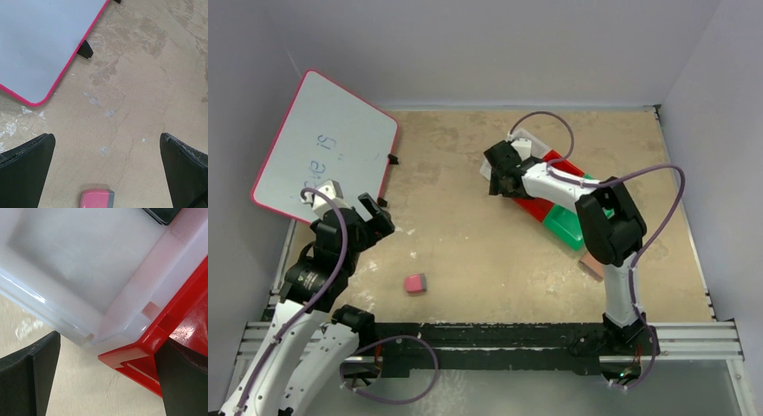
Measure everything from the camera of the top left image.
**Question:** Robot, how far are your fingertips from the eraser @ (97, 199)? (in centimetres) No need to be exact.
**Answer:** About 20 centimetres straight-line.

